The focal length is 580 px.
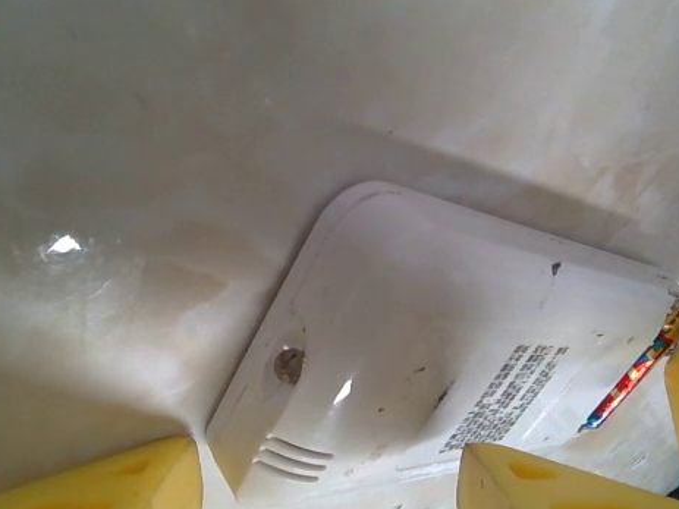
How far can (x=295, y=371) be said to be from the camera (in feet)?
0.251

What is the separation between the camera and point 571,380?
117mm

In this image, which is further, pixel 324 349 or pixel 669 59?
pixel 669 59

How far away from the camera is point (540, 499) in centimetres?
7.1

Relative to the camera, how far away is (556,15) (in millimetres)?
83

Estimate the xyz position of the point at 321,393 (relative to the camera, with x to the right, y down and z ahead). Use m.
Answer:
(-0.002, 0.018, 0.076)

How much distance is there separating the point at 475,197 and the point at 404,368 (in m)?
0.033

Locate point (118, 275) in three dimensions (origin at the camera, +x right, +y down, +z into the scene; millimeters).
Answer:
(-26, 2, 67)

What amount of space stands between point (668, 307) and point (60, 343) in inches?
4.86

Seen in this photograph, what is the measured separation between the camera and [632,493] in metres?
0.073

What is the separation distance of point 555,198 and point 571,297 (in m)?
0.022

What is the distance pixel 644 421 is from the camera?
25.8cm

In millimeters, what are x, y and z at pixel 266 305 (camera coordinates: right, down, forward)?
(-11, 7, 83)

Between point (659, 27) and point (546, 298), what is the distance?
1.98 inches

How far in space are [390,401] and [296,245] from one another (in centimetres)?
2.6

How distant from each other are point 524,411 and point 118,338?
79 mm

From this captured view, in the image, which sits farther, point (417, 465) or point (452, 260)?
point (417, 465)

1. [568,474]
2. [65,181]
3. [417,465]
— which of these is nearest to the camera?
[65,181]

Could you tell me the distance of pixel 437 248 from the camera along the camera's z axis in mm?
75

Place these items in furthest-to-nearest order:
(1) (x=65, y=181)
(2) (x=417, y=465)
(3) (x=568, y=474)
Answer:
(2) (x=417, y=465) → (3) (x=568, y=474) → (1) (x=65, y=181)

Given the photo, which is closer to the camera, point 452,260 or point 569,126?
point 452,260

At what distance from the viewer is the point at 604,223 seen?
128 millimetres

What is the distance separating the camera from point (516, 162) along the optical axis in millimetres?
97
